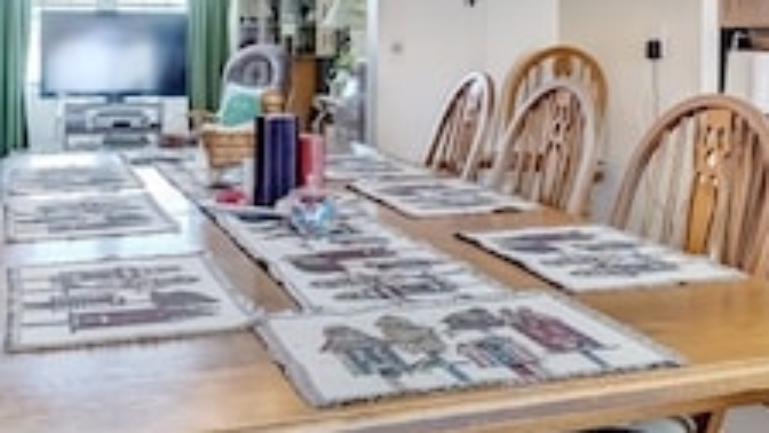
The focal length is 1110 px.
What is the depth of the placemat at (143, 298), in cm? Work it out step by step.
Opposite edges: (3, 332), (254, 314)
True size ≈ 36.8 cm
Apparent size = √((254 − 3)² + (332 − 314)²) = 252 px
Distance from the camera = focal length × true size / apparent size = 1110 × 36.8 / 252 = 162.1 cm
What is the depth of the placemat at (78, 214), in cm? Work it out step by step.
Opposite edges: (0, 224), (172, 214)
True size ≈ 37.3 cm
Apparent size = √((172 − 0)² + (224 − 214)²) = 172 px
Distance from the camera = focal length × true size / apparent size = 1110 × 37.3 / 172 = 240.7 cm
